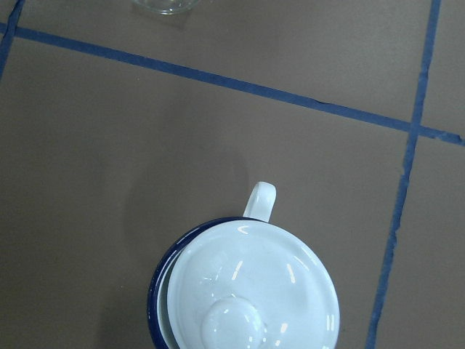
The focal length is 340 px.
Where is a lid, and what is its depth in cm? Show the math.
Location: (249, 287)
Edge pixels: (168, 284), (332, 284)
Apparent size = 332 - 168 = 164 px
Real size: about 10.0 cm
Distance = focal length * real size / apparent size = 340 * 10.0 / 164 = 20.7 cm
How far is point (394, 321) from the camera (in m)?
0.319
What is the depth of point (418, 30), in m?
0.339
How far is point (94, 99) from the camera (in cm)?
31.5
